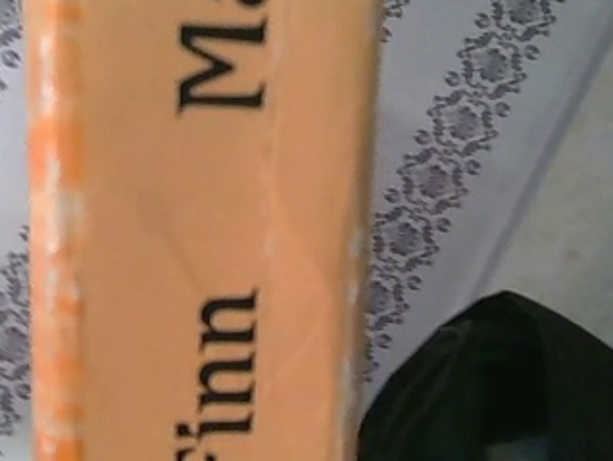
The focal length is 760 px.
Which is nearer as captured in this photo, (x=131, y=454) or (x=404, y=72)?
(x=131, y=454)

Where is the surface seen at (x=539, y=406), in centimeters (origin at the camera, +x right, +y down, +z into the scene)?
(12.2, 9.5, 42.3)

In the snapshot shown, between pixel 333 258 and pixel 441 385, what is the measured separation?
32.8 cm

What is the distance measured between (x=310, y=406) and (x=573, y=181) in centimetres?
64.5

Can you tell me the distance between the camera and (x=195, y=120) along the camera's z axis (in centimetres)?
4.8

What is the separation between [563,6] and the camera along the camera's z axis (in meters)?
0.75

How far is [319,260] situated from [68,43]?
0.070 ft

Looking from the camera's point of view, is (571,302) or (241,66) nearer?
(241,66)

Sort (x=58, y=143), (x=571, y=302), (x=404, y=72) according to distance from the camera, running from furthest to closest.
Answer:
(x=404, y=72), (x=571, y=302), (x=58, y=143)

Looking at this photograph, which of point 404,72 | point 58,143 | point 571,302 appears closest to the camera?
point 58,143

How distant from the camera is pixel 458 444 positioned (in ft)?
1.11

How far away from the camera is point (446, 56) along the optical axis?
0.71m

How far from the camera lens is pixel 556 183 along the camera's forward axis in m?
0.68

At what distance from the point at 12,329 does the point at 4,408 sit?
0.07 metres

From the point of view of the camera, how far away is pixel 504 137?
736mm

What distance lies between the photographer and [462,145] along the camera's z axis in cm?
72.3

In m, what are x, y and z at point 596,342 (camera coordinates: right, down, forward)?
(0.143, 0.057, 0.403)

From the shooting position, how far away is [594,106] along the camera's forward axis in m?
0.69

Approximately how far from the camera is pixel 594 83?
0.71m

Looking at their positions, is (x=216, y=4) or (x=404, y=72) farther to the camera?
(x=404, y=72)

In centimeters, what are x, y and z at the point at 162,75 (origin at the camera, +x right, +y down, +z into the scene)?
(-0.9, -1.0, 4.7)

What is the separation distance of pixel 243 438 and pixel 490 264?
0.69 meters
